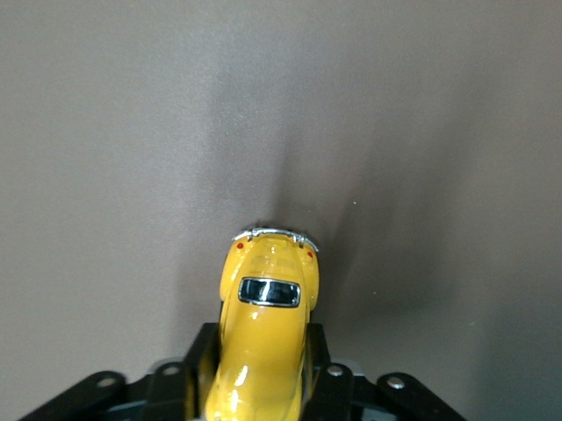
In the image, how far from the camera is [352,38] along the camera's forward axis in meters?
0.159

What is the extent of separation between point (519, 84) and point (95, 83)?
20.4 cm

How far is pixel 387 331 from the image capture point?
185 mm

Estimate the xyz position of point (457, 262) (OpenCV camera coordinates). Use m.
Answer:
(0.091, 0.026, 0.179)

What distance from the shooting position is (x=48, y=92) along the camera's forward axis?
16.1cm

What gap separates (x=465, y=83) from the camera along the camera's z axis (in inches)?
6.43

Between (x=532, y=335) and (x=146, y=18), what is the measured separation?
258 mm

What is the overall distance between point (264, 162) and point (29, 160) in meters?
0.116

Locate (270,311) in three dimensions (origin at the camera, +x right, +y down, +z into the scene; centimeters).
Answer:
(-0.6, 4.1, 14.2)

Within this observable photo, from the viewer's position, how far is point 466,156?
16.9 cm

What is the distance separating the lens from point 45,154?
166 mm

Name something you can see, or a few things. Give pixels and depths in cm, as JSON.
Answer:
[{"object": "car", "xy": [269, 263], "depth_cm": 14.8}]

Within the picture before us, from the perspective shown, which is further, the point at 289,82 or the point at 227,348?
the point at 289,82

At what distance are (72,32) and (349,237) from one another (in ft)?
0.539

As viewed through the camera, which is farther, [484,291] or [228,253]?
[484,291]

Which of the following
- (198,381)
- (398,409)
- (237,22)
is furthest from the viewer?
(237,22)

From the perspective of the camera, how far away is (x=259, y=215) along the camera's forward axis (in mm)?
173

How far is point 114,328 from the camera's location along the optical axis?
182 mm
